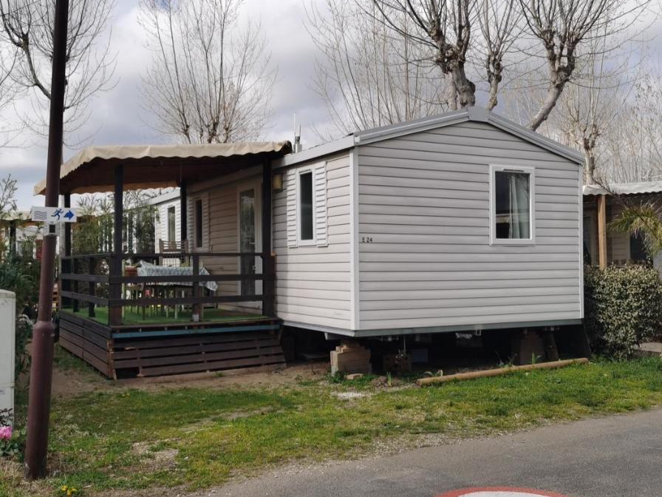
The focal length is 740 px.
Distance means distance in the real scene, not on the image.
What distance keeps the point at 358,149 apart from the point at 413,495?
17.2 feet

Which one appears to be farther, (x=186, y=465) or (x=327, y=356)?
(x=327, y=356)

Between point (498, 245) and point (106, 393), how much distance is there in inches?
218

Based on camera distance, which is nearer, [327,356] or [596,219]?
[327,356]

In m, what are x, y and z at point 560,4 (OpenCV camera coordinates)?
(4.43, -4.70, 14.29)

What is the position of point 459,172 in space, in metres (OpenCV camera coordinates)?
(1.75, -1.03, 10.11)

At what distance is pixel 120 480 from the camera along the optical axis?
5245mm

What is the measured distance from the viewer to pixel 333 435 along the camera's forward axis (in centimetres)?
660

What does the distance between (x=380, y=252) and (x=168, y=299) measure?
3.00 meters

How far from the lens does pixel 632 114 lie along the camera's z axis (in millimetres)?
26169

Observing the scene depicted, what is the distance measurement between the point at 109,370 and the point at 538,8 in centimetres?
1047

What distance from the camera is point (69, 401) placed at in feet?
27.4

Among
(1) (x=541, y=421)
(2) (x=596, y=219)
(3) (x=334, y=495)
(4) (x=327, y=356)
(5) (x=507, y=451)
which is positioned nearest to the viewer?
(3) (x=334, y=495)

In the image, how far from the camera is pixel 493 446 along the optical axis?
6382 mm

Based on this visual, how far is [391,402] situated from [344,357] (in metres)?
1.69

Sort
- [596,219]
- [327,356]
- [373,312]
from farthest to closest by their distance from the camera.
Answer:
[596,219] → [327,356] → [373,312]

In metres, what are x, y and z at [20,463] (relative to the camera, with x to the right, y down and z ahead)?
(-2.28, 1.57, 5.44)

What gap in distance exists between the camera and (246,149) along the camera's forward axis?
10.4 m

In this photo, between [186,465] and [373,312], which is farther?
[373,312]

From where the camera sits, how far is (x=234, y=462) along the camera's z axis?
5761 millimetres

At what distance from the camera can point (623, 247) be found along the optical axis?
16.2m

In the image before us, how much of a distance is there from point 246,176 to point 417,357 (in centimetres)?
401

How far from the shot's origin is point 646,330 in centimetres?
1050
